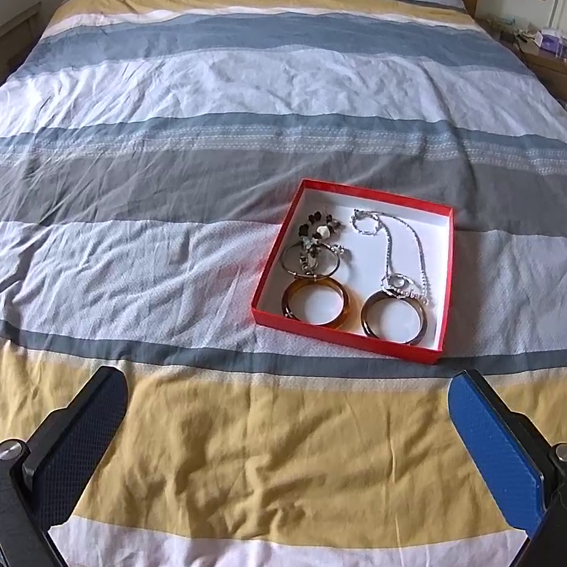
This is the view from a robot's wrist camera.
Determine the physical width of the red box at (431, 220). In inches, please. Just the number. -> 8.6
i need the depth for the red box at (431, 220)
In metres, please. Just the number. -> 0.476
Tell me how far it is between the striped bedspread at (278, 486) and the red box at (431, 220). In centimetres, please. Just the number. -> 37.0
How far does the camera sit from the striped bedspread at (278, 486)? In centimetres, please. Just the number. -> 30.5
